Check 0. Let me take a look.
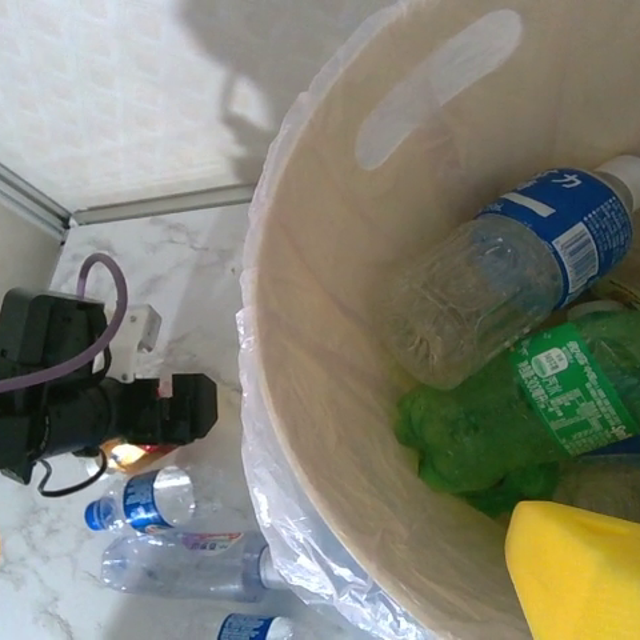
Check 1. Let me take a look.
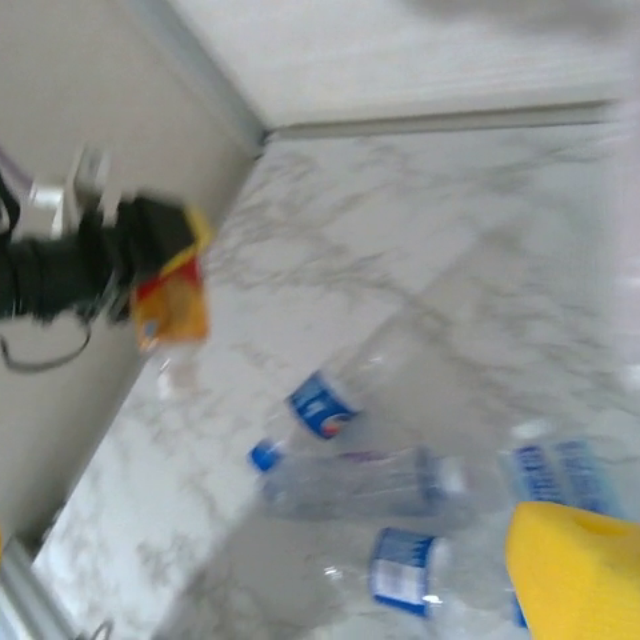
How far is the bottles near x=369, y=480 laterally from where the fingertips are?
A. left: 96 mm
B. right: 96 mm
B
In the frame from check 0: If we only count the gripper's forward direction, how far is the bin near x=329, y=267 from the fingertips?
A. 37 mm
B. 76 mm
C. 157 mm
C
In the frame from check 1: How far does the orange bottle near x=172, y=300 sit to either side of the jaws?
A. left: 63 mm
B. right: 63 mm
A
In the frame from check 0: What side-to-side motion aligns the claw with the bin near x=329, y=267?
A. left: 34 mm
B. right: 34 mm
B
